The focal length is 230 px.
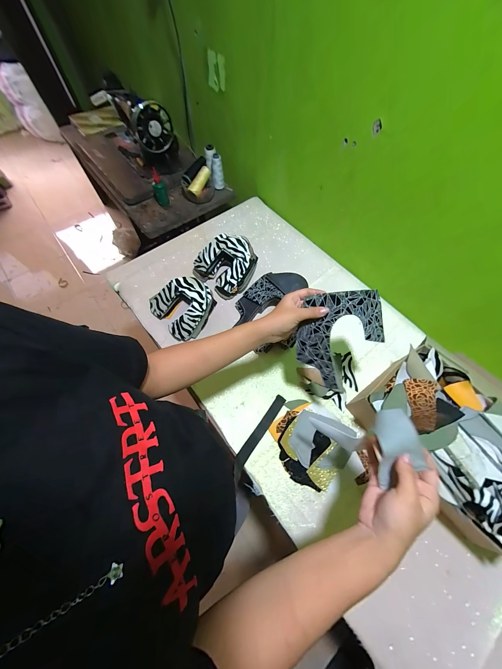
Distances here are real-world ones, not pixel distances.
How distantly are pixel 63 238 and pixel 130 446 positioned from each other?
2235 mm

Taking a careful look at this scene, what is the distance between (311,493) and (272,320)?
38.1cm

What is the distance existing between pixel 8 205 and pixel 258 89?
2.15 m

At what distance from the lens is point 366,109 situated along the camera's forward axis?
631mm

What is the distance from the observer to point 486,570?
1.390 feet

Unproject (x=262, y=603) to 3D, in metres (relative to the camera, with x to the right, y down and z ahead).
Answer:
(0.013, 0.301, 0.259)

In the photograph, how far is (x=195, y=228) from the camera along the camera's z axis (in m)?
0.81

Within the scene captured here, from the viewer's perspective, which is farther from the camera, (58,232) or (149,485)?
(58,232)

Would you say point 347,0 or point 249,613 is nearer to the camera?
point 249,613

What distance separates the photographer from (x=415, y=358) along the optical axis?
19.72 inches

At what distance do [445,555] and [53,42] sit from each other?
3.29 metres

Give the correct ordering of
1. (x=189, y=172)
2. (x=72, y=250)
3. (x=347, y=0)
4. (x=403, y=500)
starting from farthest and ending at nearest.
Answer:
(x=72, y=250)
(x=189, y=172)
(x=347, y=0)
(x=403, y=500)

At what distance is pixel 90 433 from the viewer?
173 mm

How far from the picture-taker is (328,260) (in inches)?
29.92

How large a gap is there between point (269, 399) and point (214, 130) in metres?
1.07

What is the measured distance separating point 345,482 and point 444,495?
172 mm

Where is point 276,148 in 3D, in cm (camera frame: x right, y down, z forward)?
(8.8, -64.4, 80.0)

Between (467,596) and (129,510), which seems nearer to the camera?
(129,510)

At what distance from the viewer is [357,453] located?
0.51 m

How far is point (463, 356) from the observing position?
0.60m

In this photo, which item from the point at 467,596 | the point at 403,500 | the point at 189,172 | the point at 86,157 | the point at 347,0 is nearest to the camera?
the point at 403,500

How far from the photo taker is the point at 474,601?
15.90 inches

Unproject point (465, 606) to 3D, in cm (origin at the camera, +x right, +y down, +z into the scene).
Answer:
(37.2, 47.2, 40.2)
